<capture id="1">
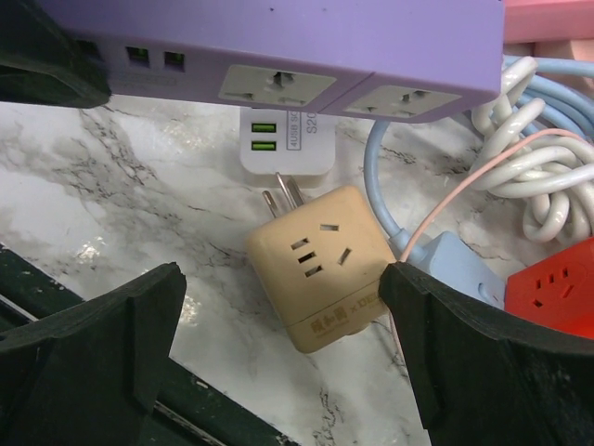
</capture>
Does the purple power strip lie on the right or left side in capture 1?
left

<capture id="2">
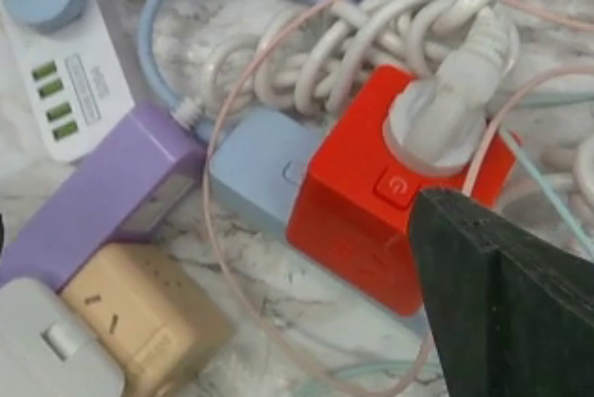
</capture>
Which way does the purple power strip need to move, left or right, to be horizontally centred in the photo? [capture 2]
right

